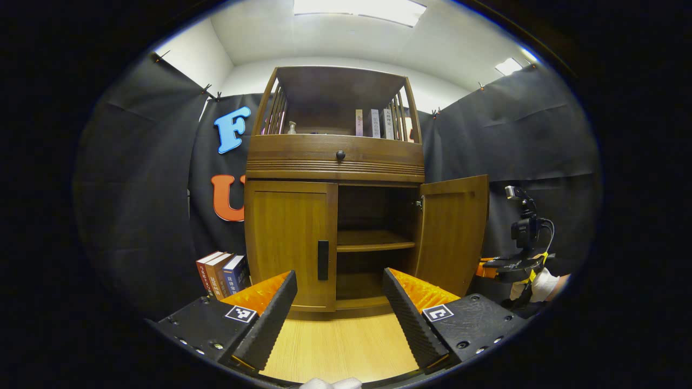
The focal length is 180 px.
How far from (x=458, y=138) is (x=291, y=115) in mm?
1057

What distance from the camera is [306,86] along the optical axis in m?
0.59

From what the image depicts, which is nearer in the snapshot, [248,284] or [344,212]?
[248,284]

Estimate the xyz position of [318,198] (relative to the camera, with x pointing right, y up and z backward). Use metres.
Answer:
(-0.067, -0.009, -0.448)

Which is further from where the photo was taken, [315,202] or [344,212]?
[344,212]

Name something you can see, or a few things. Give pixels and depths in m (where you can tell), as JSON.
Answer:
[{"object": "shoe cabinet", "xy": [335, 162], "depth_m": 0.456}, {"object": "light wooden table", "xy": [341, 345]}]

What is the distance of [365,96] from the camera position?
0.68 metres

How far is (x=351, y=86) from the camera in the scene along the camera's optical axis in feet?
1.98

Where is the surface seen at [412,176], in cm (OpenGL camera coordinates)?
(20.2, 6.5, -48.2)

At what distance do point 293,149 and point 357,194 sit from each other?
0.45 metres

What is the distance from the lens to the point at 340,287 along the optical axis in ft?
2.11

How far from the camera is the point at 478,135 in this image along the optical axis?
75.0 cm

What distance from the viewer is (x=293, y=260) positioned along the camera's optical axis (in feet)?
1.43

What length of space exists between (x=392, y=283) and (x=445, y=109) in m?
1.42

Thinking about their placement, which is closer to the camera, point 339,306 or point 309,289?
point 309,289

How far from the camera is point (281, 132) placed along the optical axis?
730 millimetres

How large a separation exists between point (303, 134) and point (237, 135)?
667mm

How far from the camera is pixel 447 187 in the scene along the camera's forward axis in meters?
0.39
